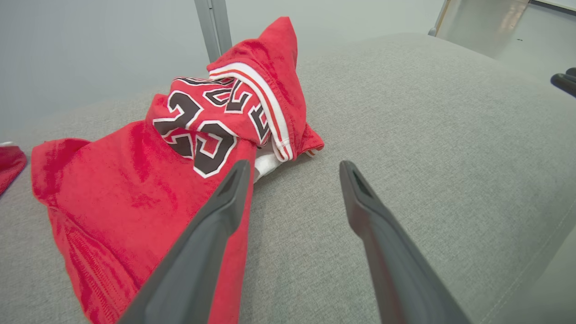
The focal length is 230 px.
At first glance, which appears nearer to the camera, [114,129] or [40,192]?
[40,192]

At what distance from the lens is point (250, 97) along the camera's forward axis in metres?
0.186

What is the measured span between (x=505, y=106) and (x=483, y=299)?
317 millimetres

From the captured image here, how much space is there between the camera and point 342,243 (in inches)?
7.79

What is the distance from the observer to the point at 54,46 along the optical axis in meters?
0.468

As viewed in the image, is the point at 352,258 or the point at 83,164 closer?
the point at 352,258

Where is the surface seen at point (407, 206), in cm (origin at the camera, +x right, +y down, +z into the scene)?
(11.9, 4.4, 22.2)

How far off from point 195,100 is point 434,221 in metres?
0.248

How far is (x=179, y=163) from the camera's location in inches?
8.81

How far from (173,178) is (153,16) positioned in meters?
0.530

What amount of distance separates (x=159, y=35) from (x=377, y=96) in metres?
0.566

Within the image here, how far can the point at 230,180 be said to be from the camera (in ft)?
0.304

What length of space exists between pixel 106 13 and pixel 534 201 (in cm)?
83.0

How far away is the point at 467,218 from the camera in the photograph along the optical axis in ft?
0.725

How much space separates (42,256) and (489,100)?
1.942 ft

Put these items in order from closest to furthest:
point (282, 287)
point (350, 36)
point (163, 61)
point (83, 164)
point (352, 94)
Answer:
point (282, 287) < point (83, 164) < point (352, 94) < point (163, 61) < point (350, 36)

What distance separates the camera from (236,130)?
0.175 metres

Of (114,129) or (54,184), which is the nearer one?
(54,184)

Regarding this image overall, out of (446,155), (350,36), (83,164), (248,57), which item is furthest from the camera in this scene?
(350,36)

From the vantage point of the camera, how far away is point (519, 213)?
231 millimetres

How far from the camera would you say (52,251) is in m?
0.183

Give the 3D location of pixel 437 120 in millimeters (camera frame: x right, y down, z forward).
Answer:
(206, -57, 303)

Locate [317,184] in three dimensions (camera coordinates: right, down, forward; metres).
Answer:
(0.030, 0.023, 0.230)
